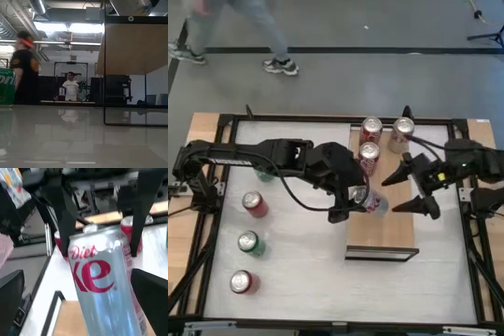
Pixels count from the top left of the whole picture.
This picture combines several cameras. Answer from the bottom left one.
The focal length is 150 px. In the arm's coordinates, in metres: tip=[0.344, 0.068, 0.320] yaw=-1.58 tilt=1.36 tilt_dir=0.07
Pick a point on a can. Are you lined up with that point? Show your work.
Can: pixel (105, 280)
Spot straight below the gripper: (98, 322)
Error right in the picture ≈ 0.017 m
Error up in the picture ≈ 0.017 m
Picture right, in the arm's axes = (cos(yaw), sin(yaw)) = (cos(-1.58), sin(-1.58)) = (-0.009, -1.000)
Picture up, in the arm's axes = (-sin(yaw), cos(yaw)) = (1.000, -0.009)
Move = error right × picture right + error up × picture up = 0.017 × (-0.009, -1.000) + 0.017 × (1.000, -0.009) = (0.017, -0.017) m
Target = tip + move = (0.344, 0.068) + (0.017, -0.017) = (0.361, 0.051) m
Distance to move = √(0.017² + (-0.017)²) = 0.024 m
Lined up (within 0.02 m)? 0.024 ≥ 0.02, so no
